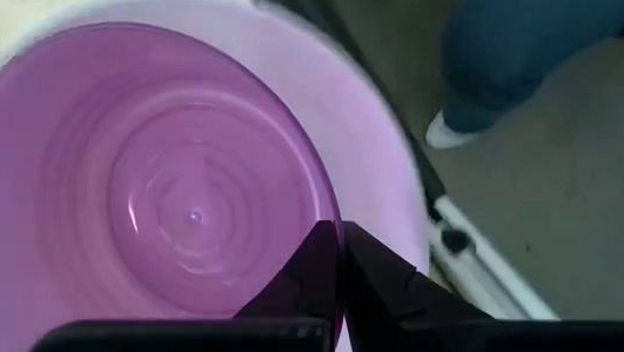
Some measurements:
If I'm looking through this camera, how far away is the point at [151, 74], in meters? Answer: 0.13 m
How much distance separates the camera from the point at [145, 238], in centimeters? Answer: 14 cm
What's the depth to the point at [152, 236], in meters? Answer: 0.14 m
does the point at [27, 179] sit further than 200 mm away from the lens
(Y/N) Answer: N
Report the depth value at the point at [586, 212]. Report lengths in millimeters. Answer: 971 mm
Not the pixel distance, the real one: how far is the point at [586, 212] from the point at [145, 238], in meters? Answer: 1.12 m
